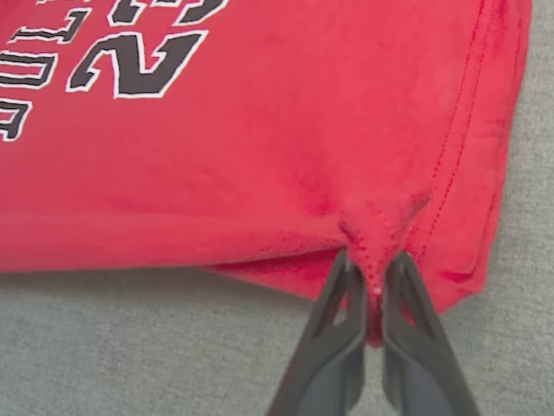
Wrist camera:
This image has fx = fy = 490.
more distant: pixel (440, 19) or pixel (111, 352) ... Pixel (111, 352).
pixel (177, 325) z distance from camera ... 18.6 cm.
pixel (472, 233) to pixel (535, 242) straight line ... 2.1 cm.
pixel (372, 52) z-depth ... 17.2 cm.
